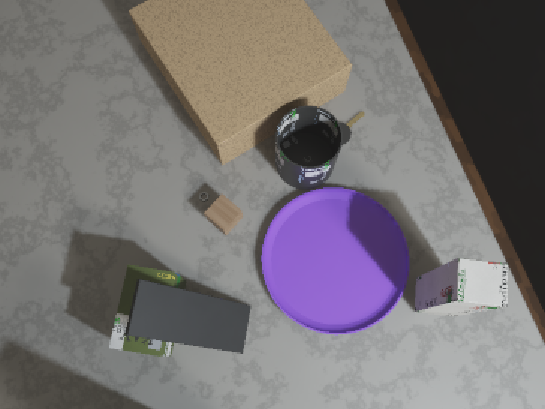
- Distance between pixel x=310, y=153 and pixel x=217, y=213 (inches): 5.1
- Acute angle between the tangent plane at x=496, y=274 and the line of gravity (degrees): 90
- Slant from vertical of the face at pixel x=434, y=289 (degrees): 0
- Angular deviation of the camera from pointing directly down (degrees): 15
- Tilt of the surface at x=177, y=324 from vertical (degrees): 46
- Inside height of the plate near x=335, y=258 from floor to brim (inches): 0.4
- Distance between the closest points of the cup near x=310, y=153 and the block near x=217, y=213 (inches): 2.5
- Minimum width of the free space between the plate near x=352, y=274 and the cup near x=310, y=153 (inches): 0.2
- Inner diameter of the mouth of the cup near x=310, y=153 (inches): 2.5
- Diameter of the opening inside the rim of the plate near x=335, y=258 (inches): 6.2
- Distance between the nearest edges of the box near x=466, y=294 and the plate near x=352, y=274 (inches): 0.4
